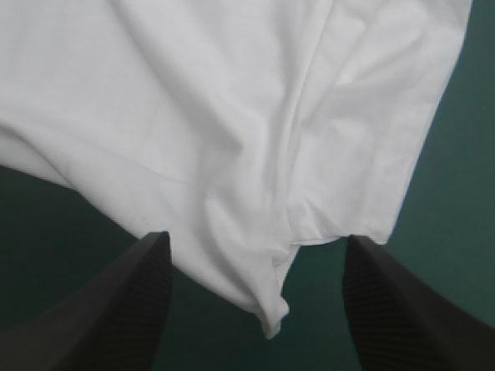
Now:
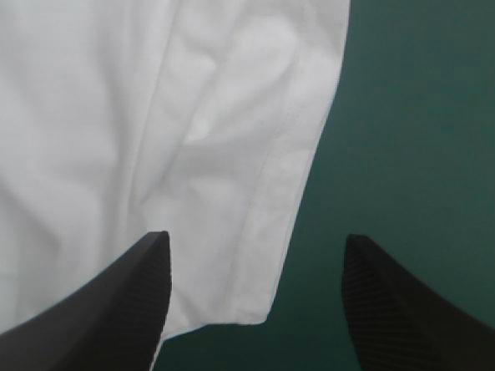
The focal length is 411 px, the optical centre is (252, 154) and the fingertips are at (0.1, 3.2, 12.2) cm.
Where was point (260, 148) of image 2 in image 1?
[391, 99]
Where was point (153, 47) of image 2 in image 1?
[320, 10]
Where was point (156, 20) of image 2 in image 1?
out of view
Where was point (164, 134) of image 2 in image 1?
[322, 75]
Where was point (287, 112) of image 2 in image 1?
[417, 71]
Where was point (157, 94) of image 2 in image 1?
[320, 45]
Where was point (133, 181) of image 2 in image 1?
[297, 108]
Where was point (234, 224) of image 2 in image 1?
[364, 160]
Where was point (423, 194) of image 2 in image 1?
out of view
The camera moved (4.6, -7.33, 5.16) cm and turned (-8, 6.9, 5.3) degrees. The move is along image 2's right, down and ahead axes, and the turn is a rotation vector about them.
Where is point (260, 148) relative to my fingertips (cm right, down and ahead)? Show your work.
Match in image 1: (391, 99)
Lens distortion: small
Without the rotation = (391, 99) rotated by (8, -6.9, -5.3) degrees = (333, 31)
Shift in y = 31 - 148 = -117 px
Pixels from centre = 31 - 154 = -123 px
Depth = (focal length * move down - pixels from centre * move ahead) / shift = (411 * (-7.33) - (-123) * 5.16) / (-117) = (-3012.63 - (-634.68)) / (-117) = -2377.95 / (-117) = 20.3 cm
Right of the camera = (x - centre x) * depth / focal length = (260 - 252) * 20.3 / 411 = 0.4 cm
Down from the camera = (y - centre y) * depth / focal length = (148 - 154) * 20.3 / 411 = -0.3 cm
From the fingertips = (right, down, depth) - fingertips = (0.4, -0.3, 20.3) - (0.1, 3.2, 12.2) = (0.3, -3.5, 8.1) cm
Between the fingers? no
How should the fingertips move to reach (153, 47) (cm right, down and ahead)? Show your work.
Match in image 1: (320, 10)
Lens distortion: small
Without the rotation = (320, 10) rotated by (8, -6.9, -5.3) degrees = (256, -60)
Shift in y = -60 - 47 = -107 px
Pixels from centre = -60 - 154 = -214 px
Depth = (focal length * move down - pixels from centre * move ahead) / shift = (411 * (-7.33) - (-214) * 5.16) / (-107) = (-3012.63 - (-1104.24)) / (-107) = -1908.39 / (-107) = 17.8 cm
Right of the camera = (x - centre x) * depth / focal length = (153 - 252) * 17.8 / 411 = -4.3 cm
Down from the camera = (y - centre y) * depth / focal length = (47 - 154) * 17.8 / 411 = -4.6 cm
From the fingertips = (right, down, depth) - fingertips = (-4.3, -4.6, 17.8) - (0.1, 3.2, 12.2) = (-4.4, -7.8, 5.6) cm
Between the fingers? no
